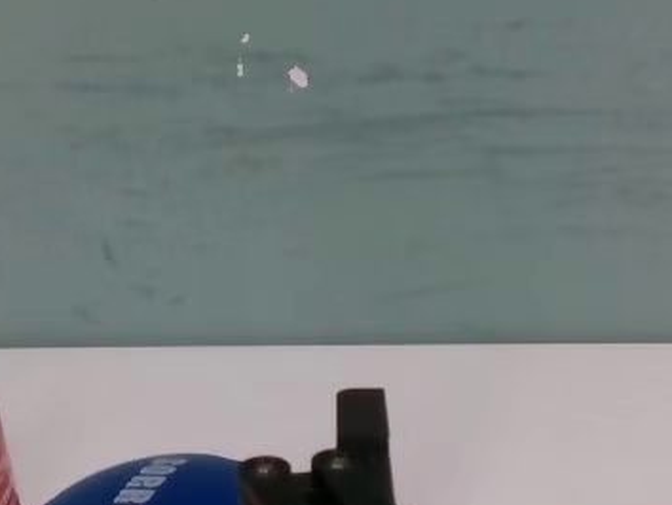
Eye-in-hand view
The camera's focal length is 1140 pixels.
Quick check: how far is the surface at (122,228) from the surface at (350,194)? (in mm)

114 mm

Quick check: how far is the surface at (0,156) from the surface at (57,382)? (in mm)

112 mm

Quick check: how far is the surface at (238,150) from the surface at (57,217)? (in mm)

101 mm

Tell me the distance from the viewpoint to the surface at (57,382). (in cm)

52.8 cm

